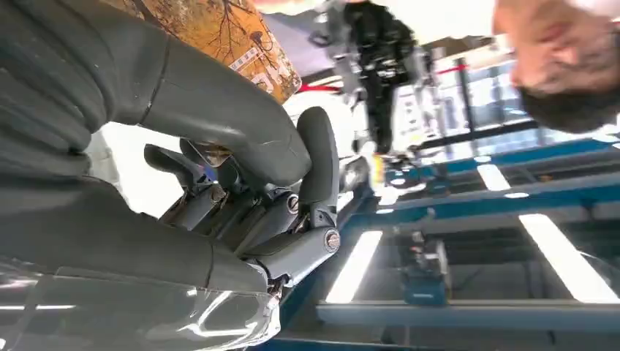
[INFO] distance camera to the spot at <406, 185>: 6.7 feet
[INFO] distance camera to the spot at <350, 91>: 6.1 feet
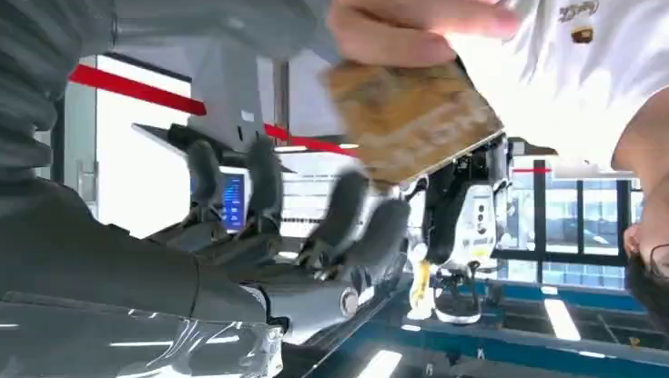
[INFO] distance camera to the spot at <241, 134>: 4.0 feet
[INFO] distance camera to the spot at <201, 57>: 4.0 feet
